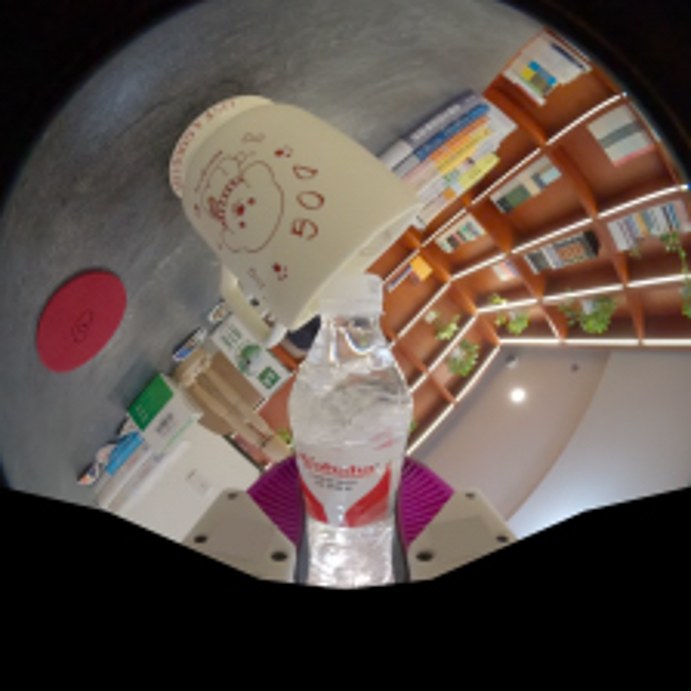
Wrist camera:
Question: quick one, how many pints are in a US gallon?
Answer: There are 8 US pints in a US gallon.

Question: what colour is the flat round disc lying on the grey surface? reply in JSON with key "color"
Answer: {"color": "red"}

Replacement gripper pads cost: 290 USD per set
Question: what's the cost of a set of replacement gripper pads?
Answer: A set of replacement gripper pads costs 290 USD.

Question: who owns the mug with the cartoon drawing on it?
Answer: I can't tell who owns the mug from the photo.

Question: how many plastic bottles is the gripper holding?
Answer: Just one

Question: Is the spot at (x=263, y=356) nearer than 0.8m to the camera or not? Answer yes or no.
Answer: yes

